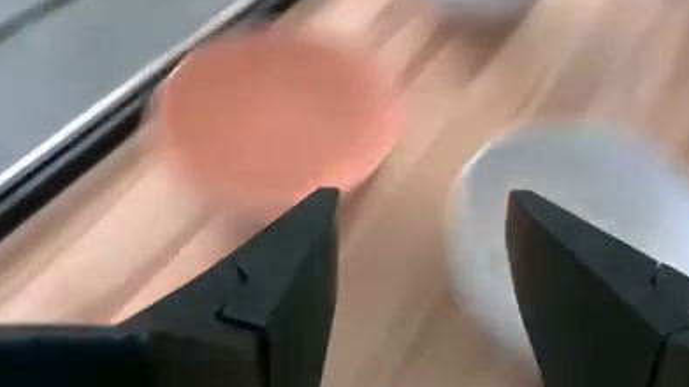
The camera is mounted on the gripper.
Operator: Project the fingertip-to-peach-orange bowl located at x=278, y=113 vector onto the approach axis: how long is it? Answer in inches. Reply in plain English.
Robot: 12 in forward.
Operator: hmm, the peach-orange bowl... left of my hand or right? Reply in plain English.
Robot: Left, judging by the image.
